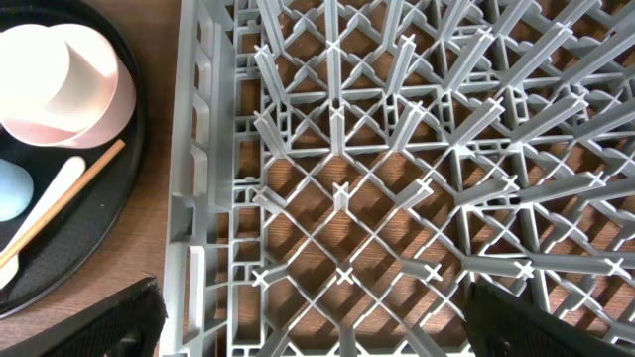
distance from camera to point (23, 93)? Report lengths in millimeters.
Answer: Estimated at 271 mm.
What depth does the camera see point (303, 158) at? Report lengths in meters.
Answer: 0.304 m.
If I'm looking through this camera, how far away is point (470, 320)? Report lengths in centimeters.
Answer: The depth is 9.3 cm.
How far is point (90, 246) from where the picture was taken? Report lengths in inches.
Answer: That's 11.6 in.
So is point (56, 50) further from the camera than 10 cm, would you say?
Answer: yes
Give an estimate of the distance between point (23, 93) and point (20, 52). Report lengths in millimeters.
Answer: They're about 33 mm apart.
